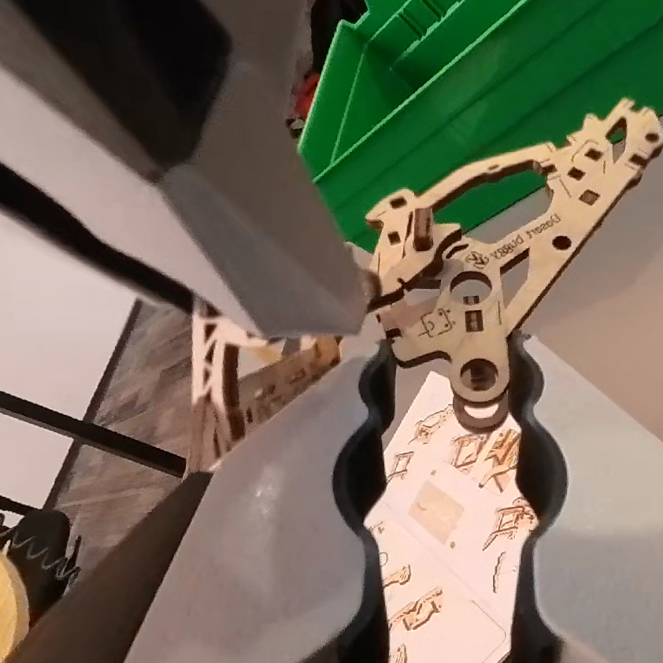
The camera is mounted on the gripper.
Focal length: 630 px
The estimated depth of the point at (x=605, y=11) from the camera is 29.0 centimeters.
Depth-wise, of the point at (x=462, y=17) and the point at (x=284, y=214), the nearer is the point at (x=284, y=214).
Along the viewing axis, the point at (x=87, y=290) lies beyond the point at (x=522, y=312) by 479.8 centimeters.
